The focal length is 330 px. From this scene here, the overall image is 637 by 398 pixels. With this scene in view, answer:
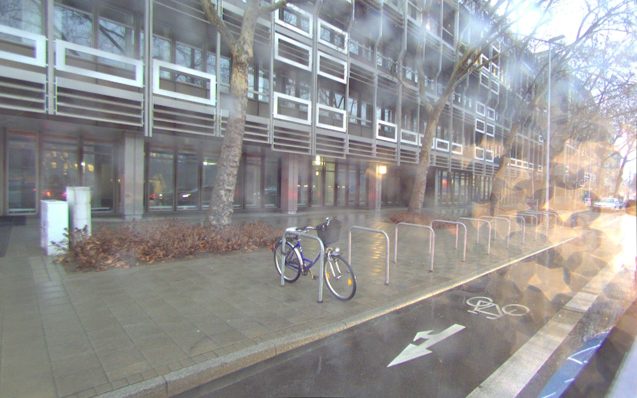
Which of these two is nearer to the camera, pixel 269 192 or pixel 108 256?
pixel 108 256

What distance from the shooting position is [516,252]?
8620 millimetres

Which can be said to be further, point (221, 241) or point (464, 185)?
point (464, 185)

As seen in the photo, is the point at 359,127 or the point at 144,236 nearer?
the point at 144,236

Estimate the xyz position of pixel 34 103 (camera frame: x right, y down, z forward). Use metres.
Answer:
(-8.28, -2.60, 9.73)

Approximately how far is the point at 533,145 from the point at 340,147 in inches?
1566

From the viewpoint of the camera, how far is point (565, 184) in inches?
1971

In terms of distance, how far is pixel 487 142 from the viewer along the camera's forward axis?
102 ft

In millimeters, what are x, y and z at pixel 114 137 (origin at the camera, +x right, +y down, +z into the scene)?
(-8392, -2316, 13844)

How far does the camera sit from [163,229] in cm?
717

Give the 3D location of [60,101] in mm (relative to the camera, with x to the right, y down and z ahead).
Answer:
(-7234, -2573, 9398)

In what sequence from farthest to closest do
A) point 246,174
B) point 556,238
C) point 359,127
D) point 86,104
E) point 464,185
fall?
point 464,185
point 359,127
point 246,174
point 556,238
point 86,104

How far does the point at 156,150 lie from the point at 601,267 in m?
17.8

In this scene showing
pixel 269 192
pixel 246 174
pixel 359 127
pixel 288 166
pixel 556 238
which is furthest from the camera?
pixel 269 192

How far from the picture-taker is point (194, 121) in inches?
487

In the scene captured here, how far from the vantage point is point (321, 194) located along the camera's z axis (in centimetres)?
2247

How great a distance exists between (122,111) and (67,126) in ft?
8.36

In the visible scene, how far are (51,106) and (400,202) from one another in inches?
986

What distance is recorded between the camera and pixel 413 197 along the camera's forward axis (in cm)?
1548

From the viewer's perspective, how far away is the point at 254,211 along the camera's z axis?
55.5ft

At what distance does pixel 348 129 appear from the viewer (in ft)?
63.4

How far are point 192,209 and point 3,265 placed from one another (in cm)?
1086

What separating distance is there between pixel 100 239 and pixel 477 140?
1346 inches
